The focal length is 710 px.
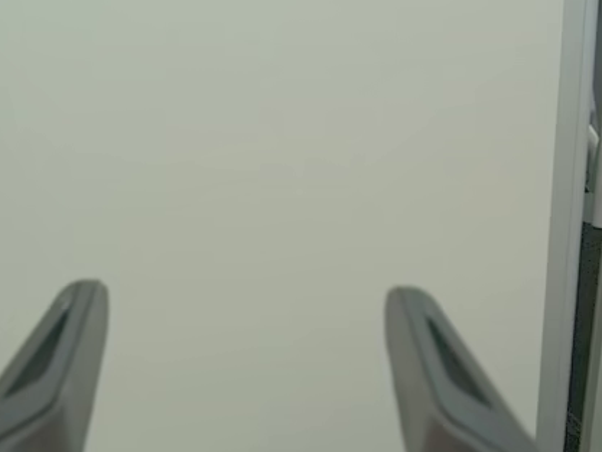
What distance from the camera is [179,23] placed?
66.6 centimetres

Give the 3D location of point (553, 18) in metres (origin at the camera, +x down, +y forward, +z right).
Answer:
(-0.185, 0.660, 0.223)

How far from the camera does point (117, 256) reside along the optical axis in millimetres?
711

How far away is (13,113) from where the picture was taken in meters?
0.685

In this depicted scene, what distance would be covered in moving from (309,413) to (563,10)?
457 millimetres

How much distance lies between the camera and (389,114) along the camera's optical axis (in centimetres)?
68.0

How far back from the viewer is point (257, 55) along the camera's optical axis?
2.200 ft

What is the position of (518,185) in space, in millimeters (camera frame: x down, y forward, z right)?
(-37, 691, 204)

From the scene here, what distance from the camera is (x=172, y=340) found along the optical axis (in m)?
0.727

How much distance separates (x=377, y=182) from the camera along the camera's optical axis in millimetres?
692

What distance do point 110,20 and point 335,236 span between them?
11.63 inches

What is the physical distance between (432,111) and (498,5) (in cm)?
10.8

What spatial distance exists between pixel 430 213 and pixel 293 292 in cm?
15.5

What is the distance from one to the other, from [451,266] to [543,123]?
15.8 cm

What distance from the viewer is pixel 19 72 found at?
678 millimetres

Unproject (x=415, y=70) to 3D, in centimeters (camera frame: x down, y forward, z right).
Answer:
(-14.2, 67.1, 10.2)

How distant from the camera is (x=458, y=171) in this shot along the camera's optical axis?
0.689 m

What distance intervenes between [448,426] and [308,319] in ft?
2.126
